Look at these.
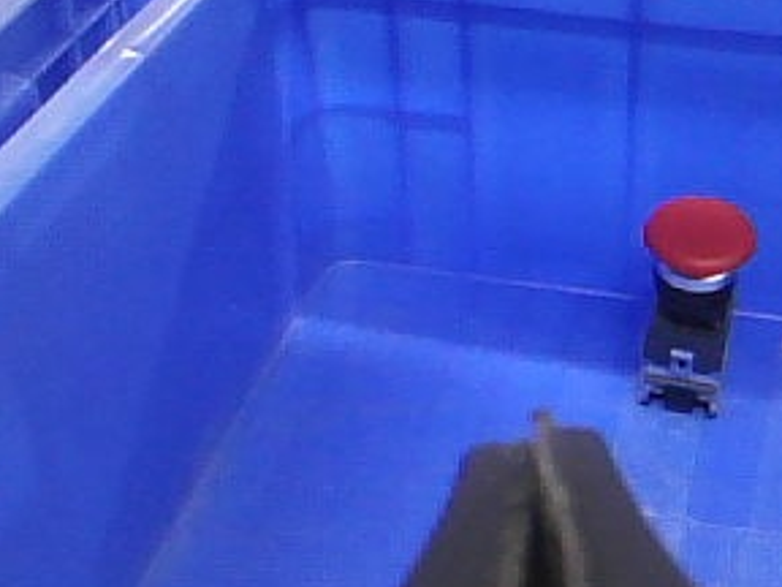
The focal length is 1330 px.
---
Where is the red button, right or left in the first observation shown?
right
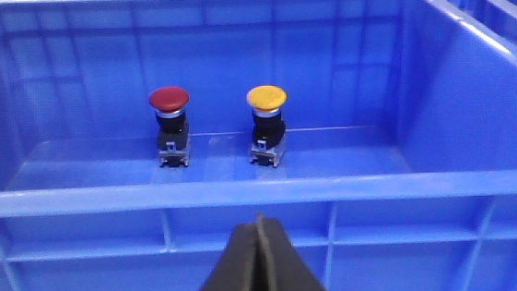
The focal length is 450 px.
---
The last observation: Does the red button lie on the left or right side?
left
